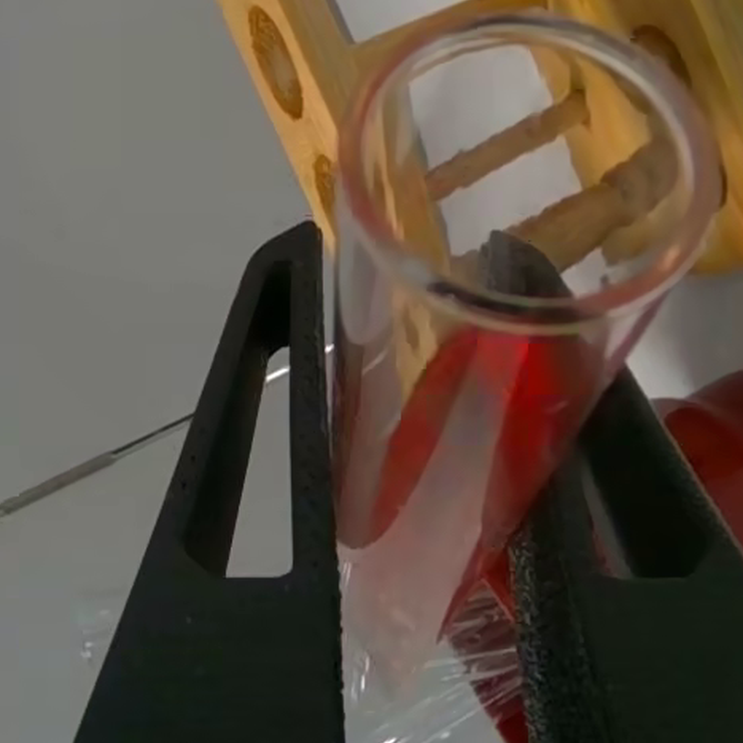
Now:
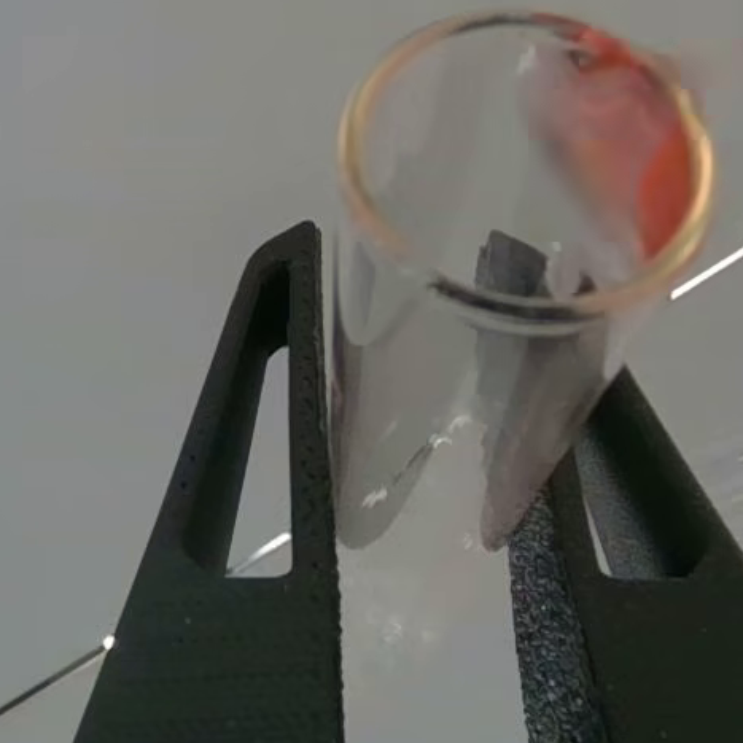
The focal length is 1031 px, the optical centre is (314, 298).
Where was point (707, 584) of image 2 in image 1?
on the gripper
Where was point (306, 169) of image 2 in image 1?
out of view
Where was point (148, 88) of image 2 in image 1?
out of view
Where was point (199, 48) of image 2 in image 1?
out of view
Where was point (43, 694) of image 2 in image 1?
out of view
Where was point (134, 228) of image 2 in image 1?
out of view
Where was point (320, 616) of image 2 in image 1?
on the gripper
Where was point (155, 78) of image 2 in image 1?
out of view
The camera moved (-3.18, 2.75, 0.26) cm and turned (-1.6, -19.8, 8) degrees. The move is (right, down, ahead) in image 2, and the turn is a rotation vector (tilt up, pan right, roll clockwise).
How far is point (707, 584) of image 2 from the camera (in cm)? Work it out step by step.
Match in image 1: it moves with the camera, so can't triangulate
Estimated depth: about 8.0 cm
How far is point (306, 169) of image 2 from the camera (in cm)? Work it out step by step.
Match in image 1: out of view, so can't triangulate
Estimated depth: about 40.3 cm
